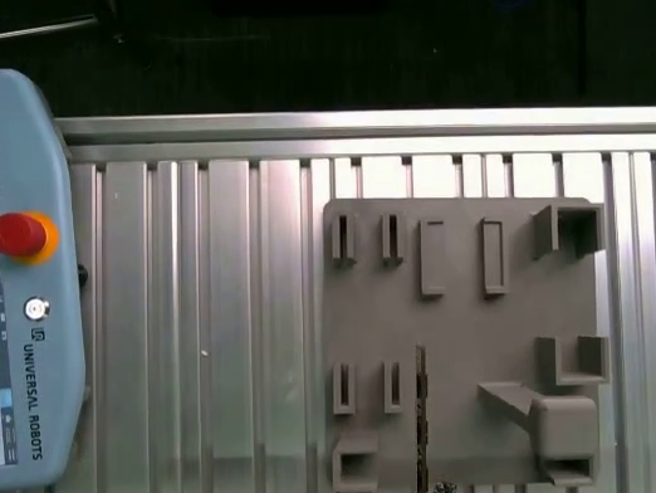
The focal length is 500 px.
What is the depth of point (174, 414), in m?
0.38
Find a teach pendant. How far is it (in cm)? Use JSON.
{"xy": [29, 289], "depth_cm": 34.0}
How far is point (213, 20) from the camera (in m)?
1.17
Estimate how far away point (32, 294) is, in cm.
34.0
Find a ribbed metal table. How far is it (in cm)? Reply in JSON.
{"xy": [192, 379], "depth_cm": 37.7}
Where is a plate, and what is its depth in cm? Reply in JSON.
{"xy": [463, 338], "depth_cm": 37.6}
